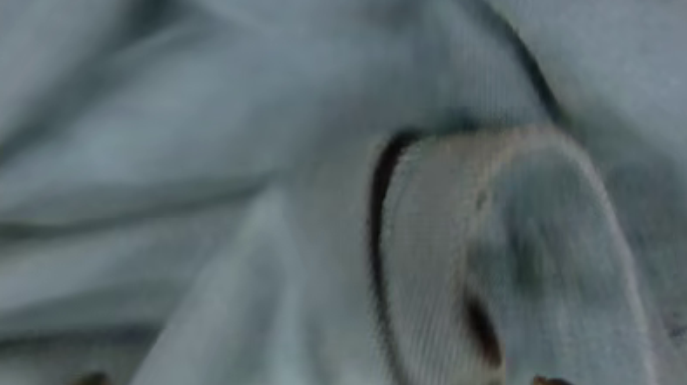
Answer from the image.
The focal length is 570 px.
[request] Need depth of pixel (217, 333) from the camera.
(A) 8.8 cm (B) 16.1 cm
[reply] B
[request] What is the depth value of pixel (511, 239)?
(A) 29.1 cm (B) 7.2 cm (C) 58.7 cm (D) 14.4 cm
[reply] D
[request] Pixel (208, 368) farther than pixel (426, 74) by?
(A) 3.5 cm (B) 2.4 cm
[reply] B
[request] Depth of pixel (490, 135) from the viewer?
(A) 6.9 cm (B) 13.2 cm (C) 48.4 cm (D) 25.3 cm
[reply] B
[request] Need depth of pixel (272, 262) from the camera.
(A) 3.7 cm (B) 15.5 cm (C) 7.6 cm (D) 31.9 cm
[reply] B
